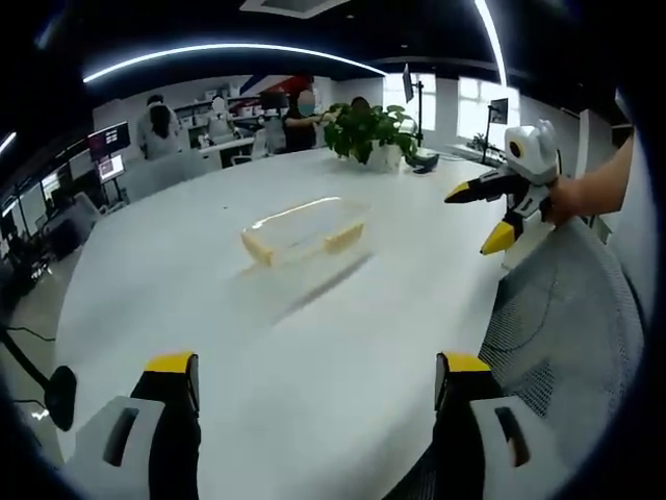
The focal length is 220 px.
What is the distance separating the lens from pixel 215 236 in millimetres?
405

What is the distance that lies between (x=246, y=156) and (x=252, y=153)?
267mm

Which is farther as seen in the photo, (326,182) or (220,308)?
(326,182)

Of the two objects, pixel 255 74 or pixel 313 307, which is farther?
pixel 255 74

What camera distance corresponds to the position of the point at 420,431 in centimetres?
12.8

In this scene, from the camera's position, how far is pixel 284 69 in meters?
3.939

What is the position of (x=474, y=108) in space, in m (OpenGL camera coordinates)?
(3.298, 3.226, -3.296)

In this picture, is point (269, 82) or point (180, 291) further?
point (269, 82)

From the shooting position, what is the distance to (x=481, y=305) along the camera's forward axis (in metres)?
0.243

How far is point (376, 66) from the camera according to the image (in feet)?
12.936

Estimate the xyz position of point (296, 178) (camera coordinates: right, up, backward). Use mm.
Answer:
(-106, 257, -729)

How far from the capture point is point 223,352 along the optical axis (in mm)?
200

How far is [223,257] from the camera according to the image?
34.5 centimetres

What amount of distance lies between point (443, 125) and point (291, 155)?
464.5 cm

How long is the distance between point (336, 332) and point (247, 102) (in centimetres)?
520.5

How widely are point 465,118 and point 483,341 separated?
5443 mm

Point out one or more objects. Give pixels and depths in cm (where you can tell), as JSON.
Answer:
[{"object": "grey mesh chair", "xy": [567, 333]}, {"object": "potted plant", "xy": [369, 133], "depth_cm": 71.6}, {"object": "white table", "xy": [208, 313], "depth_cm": 24.5}, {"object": "clear plastic food container", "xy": [304, 231]}]

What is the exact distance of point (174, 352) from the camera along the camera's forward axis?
19.0cm
